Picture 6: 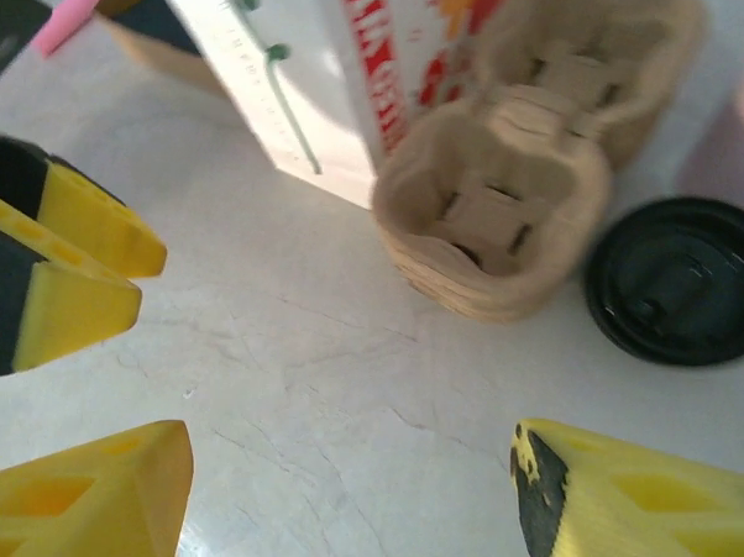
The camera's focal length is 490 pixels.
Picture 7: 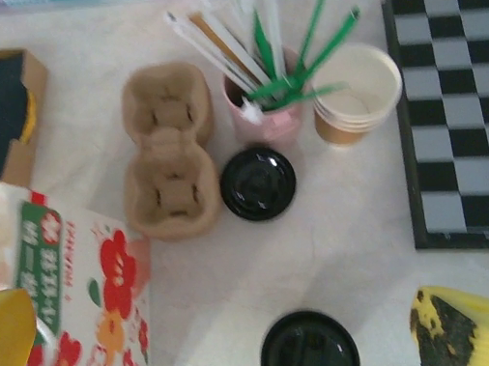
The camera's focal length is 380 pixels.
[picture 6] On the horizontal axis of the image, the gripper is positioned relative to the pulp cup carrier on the left.
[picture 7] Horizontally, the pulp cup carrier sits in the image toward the left.
